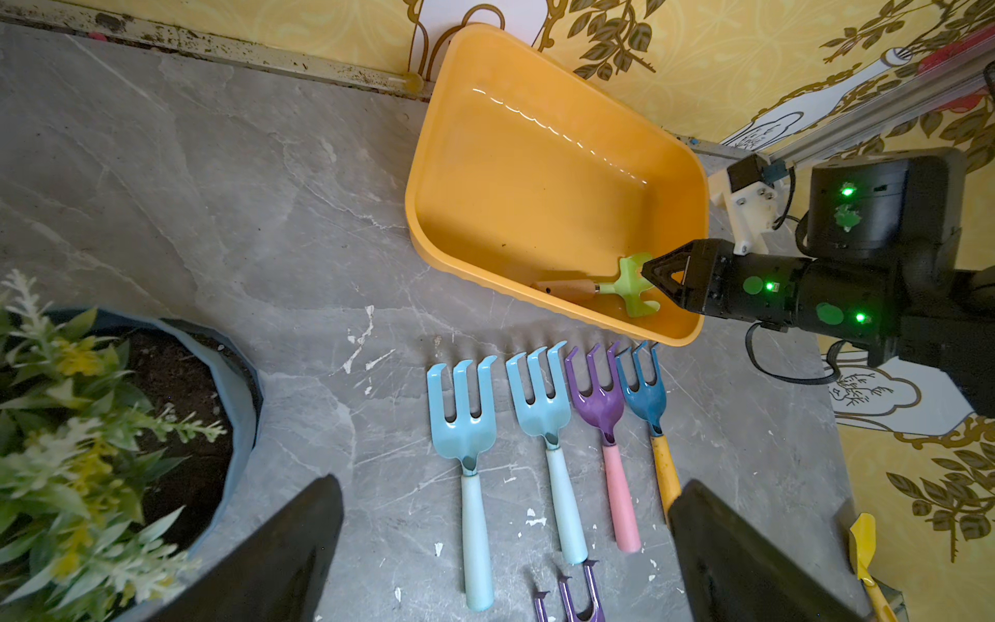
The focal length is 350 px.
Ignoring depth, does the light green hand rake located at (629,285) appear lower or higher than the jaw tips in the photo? Higher
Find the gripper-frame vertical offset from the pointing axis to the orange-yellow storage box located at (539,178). 2.2 cm up
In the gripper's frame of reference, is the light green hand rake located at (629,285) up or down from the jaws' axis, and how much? 8.4 cm down
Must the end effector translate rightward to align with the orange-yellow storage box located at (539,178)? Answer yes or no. Yes
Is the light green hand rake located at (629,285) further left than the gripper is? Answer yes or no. No
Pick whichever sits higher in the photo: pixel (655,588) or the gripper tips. The gripper tips
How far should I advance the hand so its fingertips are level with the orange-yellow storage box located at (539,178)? 37.9 cm
